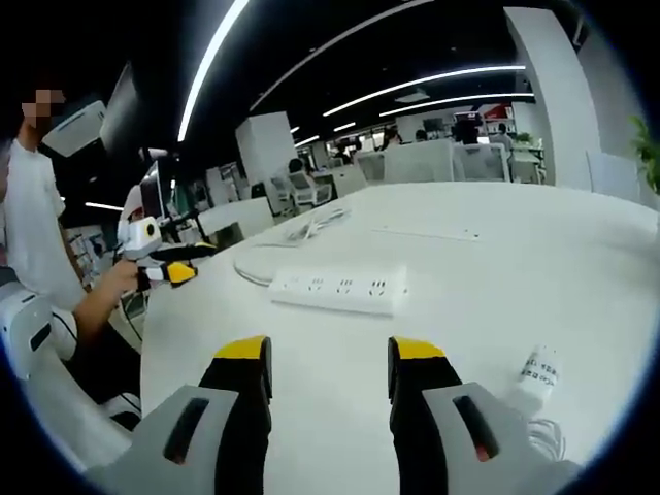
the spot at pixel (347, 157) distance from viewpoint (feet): 17
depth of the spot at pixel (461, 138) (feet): 5
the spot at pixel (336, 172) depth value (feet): 11
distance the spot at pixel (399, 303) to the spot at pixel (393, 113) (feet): 21
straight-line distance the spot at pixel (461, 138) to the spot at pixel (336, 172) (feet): 7
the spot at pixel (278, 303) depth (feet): 1
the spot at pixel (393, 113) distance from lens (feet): 16
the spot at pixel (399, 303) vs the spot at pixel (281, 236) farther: spot at pixel (281, 236)
